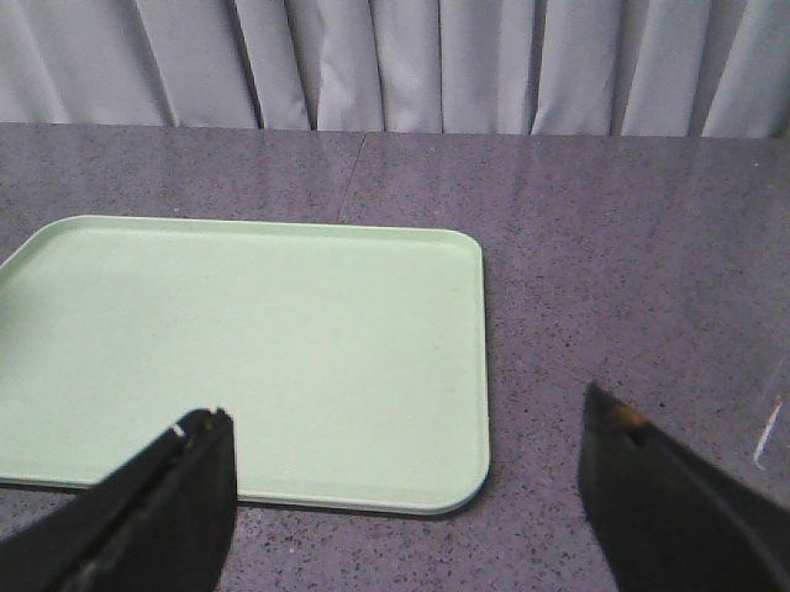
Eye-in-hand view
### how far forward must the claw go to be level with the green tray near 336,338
Roughly 0.277 meters

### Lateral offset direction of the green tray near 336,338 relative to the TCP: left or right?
Left

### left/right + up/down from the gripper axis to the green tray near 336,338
Left 0.042 meters, down 0.111 meters

